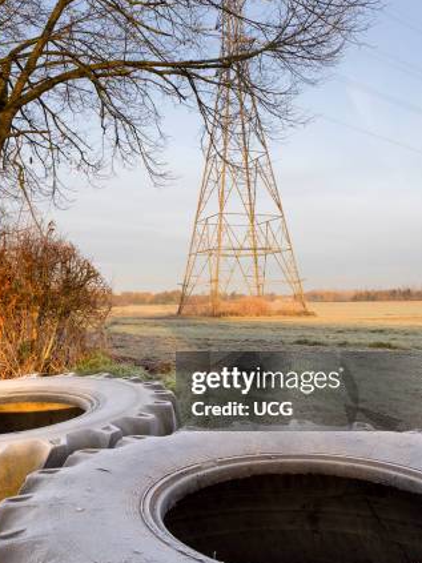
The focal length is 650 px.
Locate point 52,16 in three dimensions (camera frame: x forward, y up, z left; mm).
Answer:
(9872, 4113, 2460)

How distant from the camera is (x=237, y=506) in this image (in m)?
2.09

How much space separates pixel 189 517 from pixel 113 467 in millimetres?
277

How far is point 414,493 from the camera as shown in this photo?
6.67ft

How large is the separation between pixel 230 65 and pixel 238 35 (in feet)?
3.35

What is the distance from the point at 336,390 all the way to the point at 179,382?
6.73 feet

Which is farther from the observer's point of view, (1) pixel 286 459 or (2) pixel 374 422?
(2) pixel 374 422

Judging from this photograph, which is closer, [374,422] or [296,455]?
[296,455]

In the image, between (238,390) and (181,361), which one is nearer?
(238,390)

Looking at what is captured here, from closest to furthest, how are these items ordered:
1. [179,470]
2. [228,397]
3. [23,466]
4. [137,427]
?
[179,470], [23,466], [137,427], [228,397]

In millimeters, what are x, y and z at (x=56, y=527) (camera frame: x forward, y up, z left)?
(1591, -596, 375)

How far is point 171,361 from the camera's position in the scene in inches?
417

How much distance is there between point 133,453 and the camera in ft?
7.05

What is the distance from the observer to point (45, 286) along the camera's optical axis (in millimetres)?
7321

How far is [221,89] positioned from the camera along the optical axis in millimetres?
10826

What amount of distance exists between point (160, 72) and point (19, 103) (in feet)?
7.64

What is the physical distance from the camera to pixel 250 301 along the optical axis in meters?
20.4

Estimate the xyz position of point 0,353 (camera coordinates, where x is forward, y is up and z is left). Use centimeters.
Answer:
(714, -79, 232)

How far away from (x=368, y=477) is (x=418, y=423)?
5.52m

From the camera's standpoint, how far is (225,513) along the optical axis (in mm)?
2067

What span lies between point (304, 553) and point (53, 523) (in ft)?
2.93

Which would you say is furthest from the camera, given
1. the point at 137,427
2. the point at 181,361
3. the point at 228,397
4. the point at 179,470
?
the point at 181,361

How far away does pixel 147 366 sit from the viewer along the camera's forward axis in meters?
10.0
